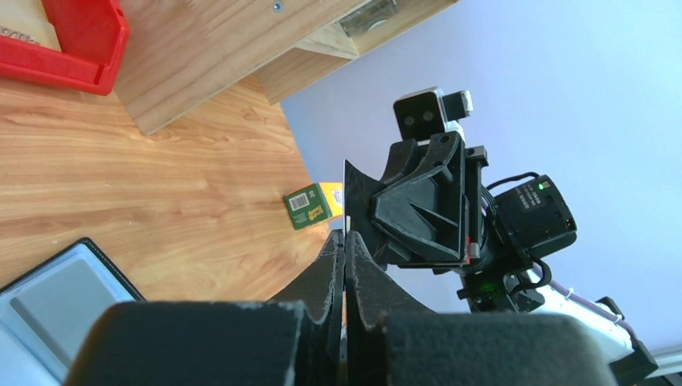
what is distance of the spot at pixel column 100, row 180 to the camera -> Depth: 322 mm.
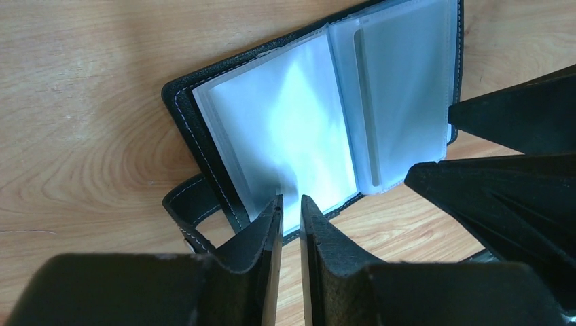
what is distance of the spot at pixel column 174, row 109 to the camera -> Depth: 108 mm.
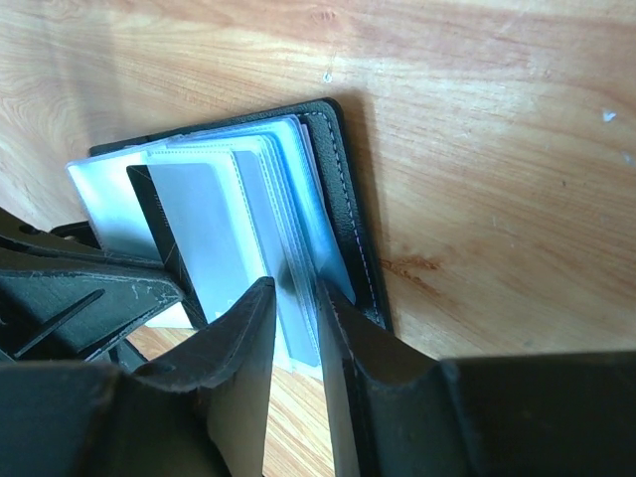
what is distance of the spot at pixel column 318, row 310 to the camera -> Depth: 144 mm.
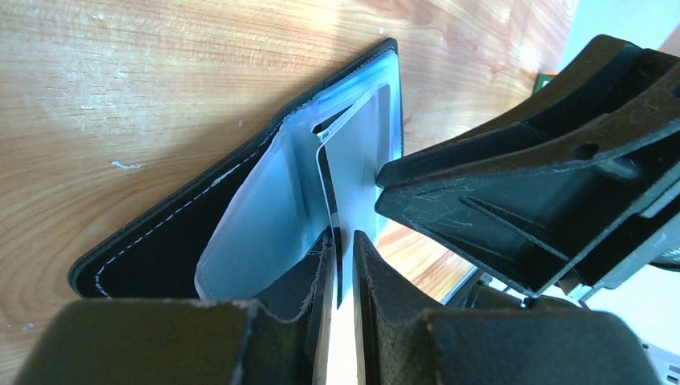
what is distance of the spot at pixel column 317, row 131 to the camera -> Depth: 137 mm.
